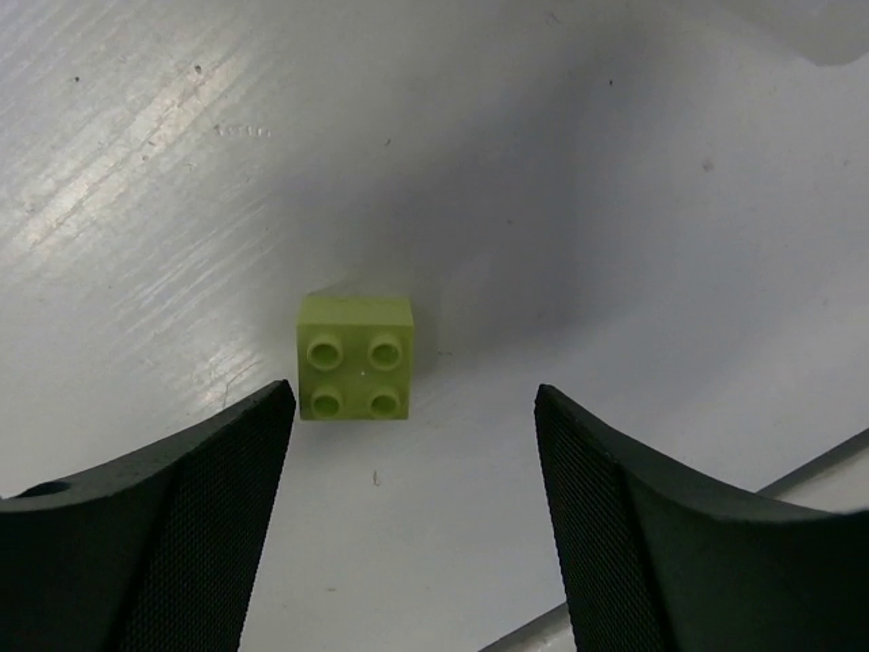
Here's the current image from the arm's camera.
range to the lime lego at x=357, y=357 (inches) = 5.7
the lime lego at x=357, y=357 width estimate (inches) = 1.2
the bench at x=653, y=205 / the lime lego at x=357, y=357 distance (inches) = 3.7
